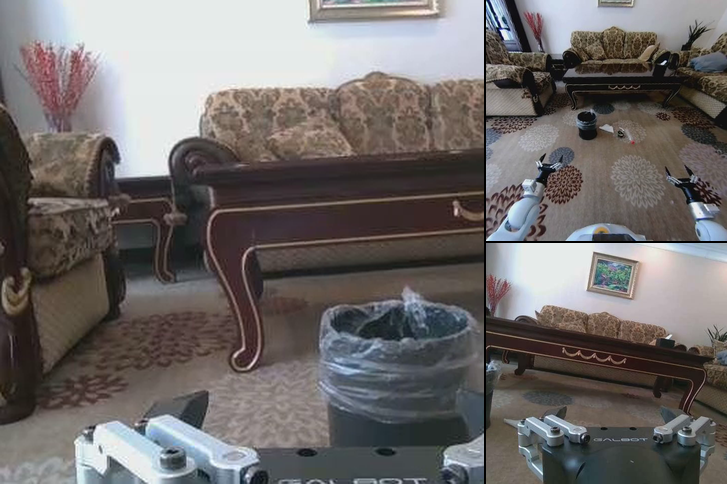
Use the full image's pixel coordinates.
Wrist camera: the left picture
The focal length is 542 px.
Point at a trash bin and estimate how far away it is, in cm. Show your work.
Position in the image: (399, 371)
Opposite edges: (320, 367), (474, 367)
Span in pixels = 474 − 320 = 154 px
Real span ≈ 20.6 cm
Distance = focal length × real span ÷ span in pixels = 542 × 20.6 ÷ 154 = 72.5 cm
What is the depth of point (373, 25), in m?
3.214
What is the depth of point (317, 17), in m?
3.163
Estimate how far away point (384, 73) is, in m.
3.273
